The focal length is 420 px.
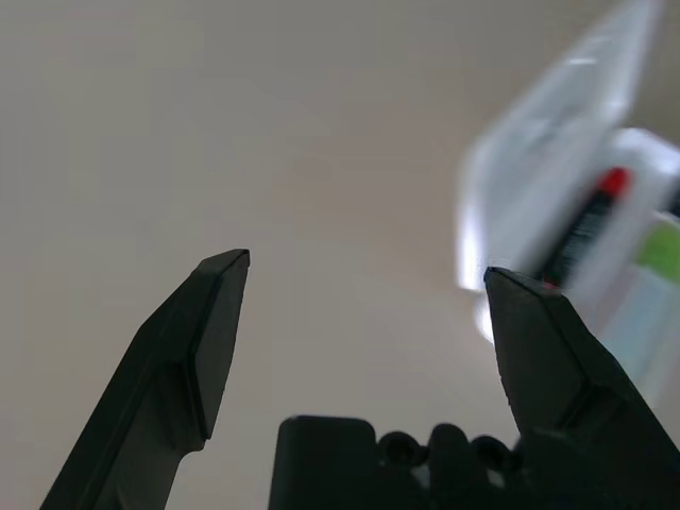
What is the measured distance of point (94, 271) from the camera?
0.23 metres

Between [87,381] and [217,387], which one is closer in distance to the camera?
[217,387]

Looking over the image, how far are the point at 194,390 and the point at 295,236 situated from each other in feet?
0.56

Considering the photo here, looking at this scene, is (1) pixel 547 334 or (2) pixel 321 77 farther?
(2) pixel 321 77

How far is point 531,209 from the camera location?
0.24 meters

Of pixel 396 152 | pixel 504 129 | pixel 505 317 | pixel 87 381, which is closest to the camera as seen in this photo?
pixel 505 317

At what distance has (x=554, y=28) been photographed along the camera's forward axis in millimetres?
370

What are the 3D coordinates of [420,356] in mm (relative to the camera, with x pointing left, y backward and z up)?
(-41, -213, -50)

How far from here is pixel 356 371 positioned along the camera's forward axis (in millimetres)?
207

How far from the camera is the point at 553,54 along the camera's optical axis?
350 mm

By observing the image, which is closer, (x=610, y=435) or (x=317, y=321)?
(x=610, y=435)

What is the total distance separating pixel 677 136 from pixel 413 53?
8.13 inches

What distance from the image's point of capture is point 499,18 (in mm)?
373

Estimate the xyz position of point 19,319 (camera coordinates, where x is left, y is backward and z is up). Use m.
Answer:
(0.162, -0.210, -0.032)

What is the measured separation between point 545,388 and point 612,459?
0.02 meters

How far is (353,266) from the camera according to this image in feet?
0.78

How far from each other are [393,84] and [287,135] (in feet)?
0.32

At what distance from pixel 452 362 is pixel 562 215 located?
121 mm

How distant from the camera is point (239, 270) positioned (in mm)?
111

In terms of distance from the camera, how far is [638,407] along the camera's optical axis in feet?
0.23

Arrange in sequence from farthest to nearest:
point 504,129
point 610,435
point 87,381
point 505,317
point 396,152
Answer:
point 396,152
point 87,381
point 504,129
point 505,317
point 610,435

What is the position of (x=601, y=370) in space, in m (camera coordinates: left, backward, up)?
(-0.048, -0.077, -0.021)

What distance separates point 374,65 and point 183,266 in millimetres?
217
